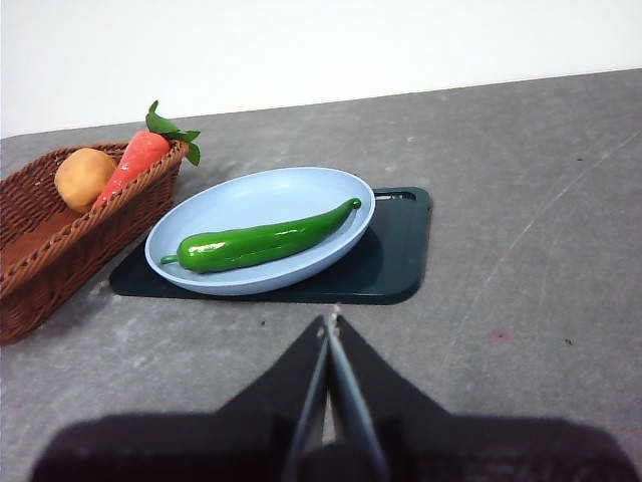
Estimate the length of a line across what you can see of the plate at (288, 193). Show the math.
True span ≈ 18.9 cm
Opposite edges: (146, 260), (374, 204)
Span in pixels = sqrt((374 - 146)^2 + (260 - 204)^2) = 235 px
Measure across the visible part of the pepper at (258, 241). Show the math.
True span ≈ 15.3 cm
Opposite edges: (162, 263), (343, 222)
Span in pixels = sqrt((343 - 162)^2 + (263 - 222)^2) = 186 px
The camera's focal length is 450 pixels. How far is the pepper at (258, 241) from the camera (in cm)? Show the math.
Depth = focal length * true span / span in pixels = 450 * 15.3 / 186 = 37.0 cm
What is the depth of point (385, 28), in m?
0.671
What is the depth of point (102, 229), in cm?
39.2
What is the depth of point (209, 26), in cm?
71.8
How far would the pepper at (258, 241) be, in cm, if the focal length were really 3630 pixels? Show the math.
Depth = focal length * true span / span in pixels = 3630 * 15.3 / 186 = 298.6 cm
